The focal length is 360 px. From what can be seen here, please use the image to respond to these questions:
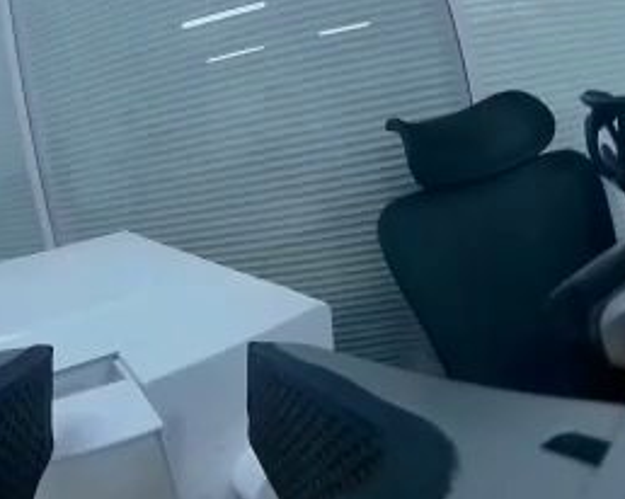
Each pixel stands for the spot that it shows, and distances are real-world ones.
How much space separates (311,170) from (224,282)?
2.086 ft

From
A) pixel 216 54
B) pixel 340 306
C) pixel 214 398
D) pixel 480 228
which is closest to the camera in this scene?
pixel 214 398

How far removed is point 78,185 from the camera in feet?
2.487

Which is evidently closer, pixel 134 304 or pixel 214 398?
pixel 214 398

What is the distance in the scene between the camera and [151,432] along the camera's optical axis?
0.110 m

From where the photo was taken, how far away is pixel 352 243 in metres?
0.875

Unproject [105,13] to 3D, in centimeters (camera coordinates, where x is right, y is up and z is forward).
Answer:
(-44.8, 55.8, 64.6)

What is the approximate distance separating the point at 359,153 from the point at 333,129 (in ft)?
0.257

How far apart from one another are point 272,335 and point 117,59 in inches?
32.23

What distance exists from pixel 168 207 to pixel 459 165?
23.54 inches

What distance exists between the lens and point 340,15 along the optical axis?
0.735 metres

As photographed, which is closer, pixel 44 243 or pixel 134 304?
pixel 134 304

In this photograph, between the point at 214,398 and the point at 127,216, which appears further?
the point at 127,216

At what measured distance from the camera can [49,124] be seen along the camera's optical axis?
2.300 feet

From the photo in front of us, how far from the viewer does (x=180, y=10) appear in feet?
2.220

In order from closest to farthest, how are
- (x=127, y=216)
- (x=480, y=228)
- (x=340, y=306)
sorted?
1. (x=480, y=228)
2. (x=127, y=216)
3. (x=340, y=306)

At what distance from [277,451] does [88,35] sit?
934 mm

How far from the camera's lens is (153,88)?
72.0 cm

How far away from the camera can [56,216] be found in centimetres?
77.2

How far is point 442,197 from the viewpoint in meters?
0.625

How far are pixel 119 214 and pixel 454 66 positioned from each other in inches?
33.35

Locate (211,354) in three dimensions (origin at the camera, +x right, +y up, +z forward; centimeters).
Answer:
(-3.6, -4.2, 14.2)

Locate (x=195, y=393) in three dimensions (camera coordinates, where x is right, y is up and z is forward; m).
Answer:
(-0.041, -0.057, 0.137)
